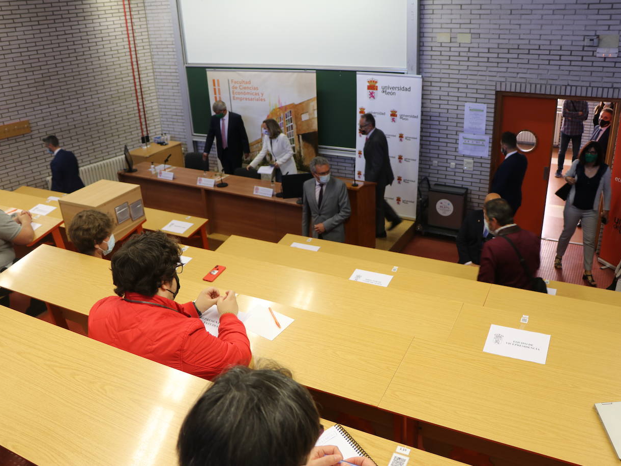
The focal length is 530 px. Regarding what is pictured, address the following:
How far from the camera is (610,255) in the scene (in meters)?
6.65

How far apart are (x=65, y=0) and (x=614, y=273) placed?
8966mm

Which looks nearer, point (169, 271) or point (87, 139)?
point (169, 271)

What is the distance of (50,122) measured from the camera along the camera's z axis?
869 centimetres

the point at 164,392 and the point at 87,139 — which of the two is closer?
the point at 164,392

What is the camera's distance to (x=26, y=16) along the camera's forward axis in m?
8.10

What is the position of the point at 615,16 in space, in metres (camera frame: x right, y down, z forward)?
(3.47, -2.47, 6.01)

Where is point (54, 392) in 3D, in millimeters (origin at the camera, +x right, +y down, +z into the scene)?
(-1018, 633, 2131)

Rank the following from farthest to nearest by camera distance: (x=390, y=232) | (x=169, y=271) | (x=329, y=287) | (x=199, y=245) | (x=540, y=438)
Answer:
(x=390, y=232) → (x=199, y=245) → (x=329, y=287) → (x=169, y=271) → (x=540, y=438)

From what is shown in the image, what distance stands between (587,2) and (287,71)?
426cm

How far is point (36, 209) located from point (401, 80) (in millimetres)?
4986

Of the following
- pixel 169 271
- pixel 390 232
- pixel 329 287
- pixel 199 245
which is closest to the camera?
pixel 169 271

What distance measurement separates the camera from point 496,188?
21.3 ft

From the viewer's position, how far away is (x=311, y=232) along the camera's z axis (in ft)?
20.2

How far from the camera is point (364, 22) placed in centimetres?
765

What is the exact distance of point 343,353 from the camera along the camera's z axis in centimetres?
257

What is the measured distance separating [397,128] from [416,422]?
573 centimetres

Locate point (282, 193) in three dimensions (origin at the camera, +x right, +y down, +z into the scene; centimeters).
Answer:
(-36, -50, 683)

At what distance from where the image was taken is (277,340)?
2.72 meters

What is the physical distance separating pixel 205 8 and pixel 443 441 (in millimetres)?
8334

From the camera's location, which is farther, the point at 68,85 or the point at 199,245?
the point at 68,85

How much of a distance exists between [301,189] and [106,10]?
545 cm

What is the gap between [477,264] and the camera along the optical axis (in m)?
5.29
